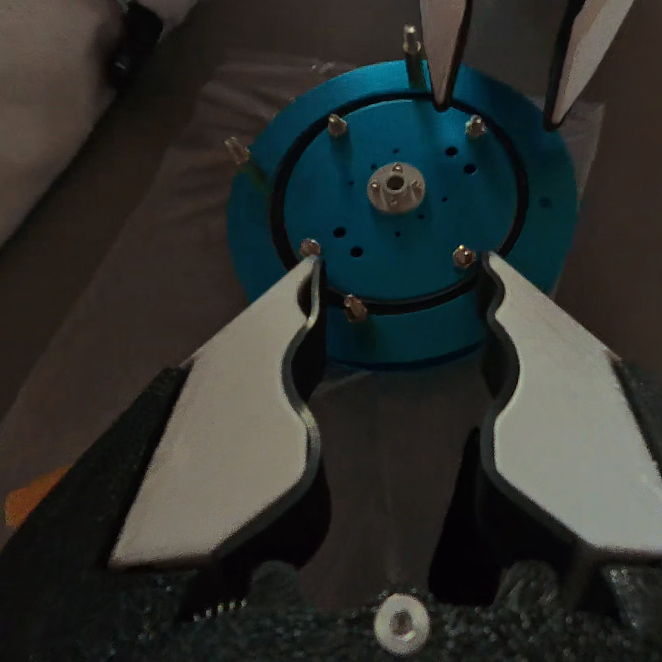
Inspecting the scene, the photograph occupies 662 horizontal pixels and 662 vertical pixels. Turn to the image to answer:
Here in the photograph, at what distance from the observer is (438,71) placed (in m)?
0.149

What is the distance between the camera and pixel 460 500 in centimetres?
15.1

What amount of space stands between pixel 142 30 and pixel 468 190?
178 millimetres

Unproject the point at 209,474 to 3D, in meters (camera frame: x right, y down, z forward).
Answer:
(-0.017, 0.021, 0.077)

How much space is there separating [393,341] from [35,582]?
0.325 feet

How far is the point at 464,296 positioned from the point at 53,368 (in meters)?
0.158

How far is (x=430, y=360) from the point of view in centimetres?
14.2

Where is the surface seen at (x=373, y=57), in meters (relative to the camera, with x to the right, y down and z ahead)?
(0.021, -0.127, 0.223)

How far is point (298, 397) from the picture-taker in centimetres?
9.3

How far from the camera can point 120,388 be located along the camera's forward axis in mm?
197

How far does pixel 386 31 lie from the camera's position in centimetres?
22.7

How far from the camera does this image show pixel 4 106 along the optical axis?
0.711 feet

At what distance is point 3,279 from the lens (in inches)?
9.09

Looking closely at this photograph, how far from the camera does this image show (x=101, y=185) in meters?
0.237

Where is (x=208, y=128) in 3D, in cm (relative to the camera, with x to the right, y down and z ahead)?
(-5.3, -9.2, 23.3)
